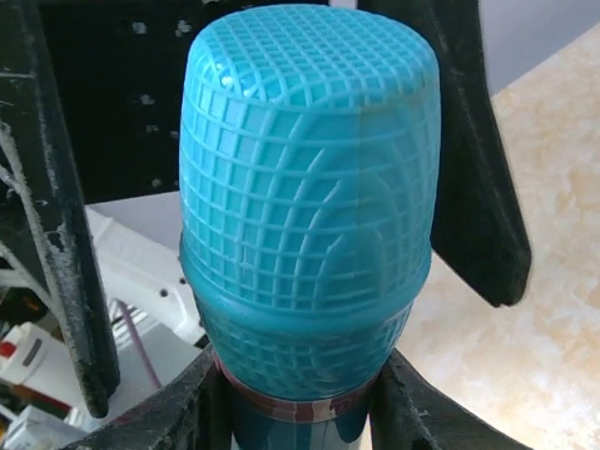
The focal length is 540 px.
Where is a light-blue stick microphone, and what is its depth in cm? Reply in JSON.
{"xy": [310, 132], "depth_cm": 6.4}
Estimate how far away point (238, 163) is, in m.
0.068
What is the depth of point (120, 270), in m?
0.448
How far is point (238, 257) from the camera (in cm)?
7.6
